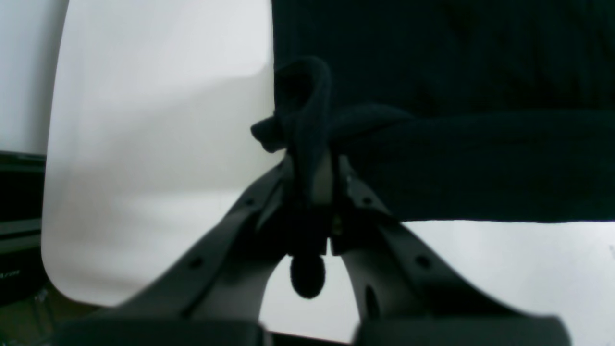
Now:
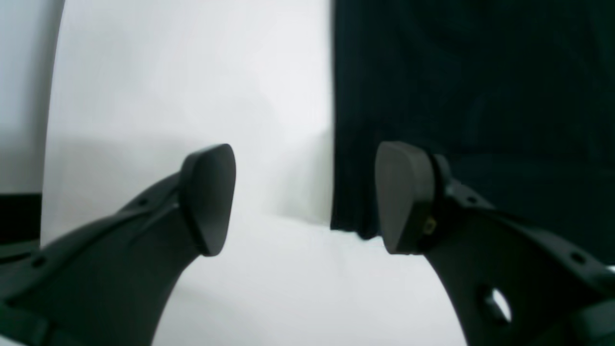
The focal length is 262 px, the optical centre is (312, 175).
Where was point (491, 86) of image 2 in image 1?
[487, 17]
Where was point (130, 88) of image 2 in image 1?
[136, 28]
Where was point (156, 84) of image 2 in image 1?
[161, 23]
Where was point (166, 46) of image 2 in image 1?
out of view
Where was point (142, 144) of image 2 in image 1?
[146, 81]
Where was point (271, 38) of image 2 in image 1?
out of view
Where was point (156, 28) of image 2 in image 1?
out of view
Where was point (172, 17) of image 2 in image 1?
out of view
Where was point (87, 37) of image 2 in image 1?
out of view
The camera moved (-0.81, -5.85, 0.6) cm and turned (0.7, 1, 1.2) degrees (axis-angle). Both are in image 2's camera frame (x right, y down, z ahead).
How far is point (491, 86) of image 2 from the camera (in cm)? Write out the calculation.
Match in image 1: (487, 17)
Lens distortion: small
With the camera's turn undone = (487, 17) rotated by (-0.7, -1, -1.2) degrees = (476, 20)
Parallax in y = 20 - 86 = -66 px
Pixels from centre = 20 - 175 = -155 px
Depth = (focal length * move down - pixels from centre * move ahead) / parallax = (262 * (-5.85) - (-155) * 0.6) / (-66) = (-1532.7 - (-93)) / (-66) = -1439.7 / (-66) = 21.8 cm
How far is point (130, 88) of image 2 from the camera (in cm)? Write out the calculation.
Match in image 1: (136, 28)
Lens distortion: small
With the camera's turn undone = (136, 28) rotated by (-0.7, -1, -1.2) degrees = (127, 34)
Parallax in y = 34 - 88 = -54 px
Pixels from centre = 34 - 175 = -141 px
Depth = (focal length * move down - pixels from centre * move ahead) / parallax = (262 * (-5.85) - (-141) * 0.6) / (-54) = (-1532.7 - (-84.6)) / (-54) = -1448.1 / (-54) = 26.8 cm
